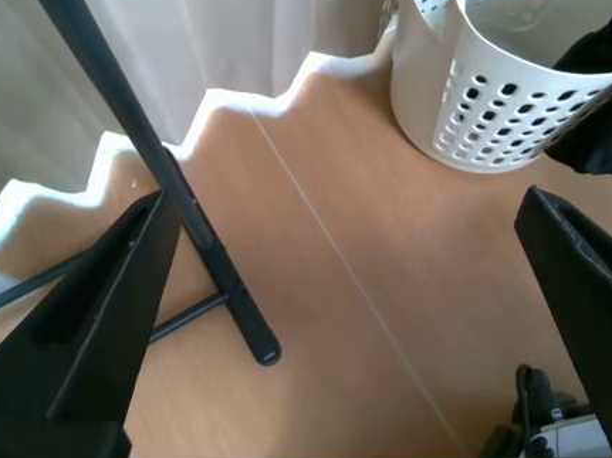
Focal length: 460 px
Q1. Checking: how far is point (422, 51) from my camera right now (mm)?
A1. about 609 millimetres

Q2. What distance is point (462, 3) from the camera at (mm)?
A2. about 472 millimetres

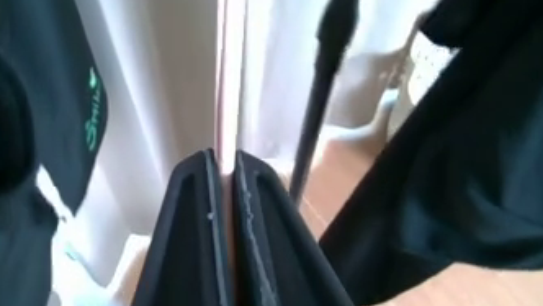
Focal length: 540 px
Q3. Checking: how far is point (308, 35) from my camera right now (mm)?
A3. about 979 millimetres

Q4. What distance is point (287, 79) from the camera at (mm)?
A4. about 1081 millimetres

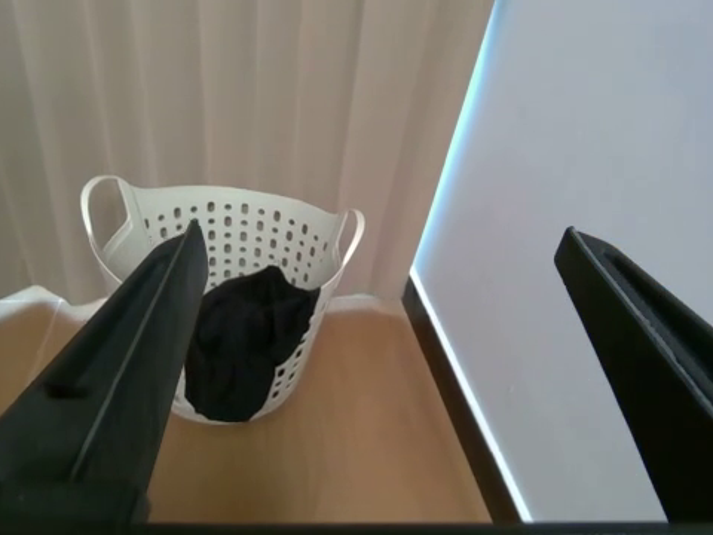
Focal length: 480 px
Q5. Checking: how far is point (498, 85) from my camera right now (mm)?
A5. about 849 millimetres

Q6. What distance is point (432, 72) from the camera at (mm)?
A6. about 898 millimetres

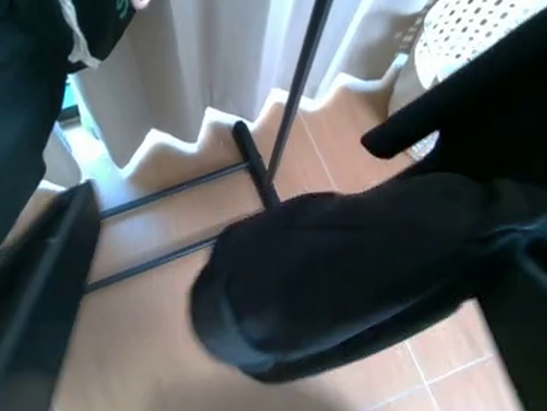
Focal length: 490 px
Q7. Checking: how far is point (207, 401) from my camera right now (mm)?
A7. about 1126 millimetres

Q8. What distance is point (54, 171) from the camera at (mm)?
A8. about 1150 millimetres

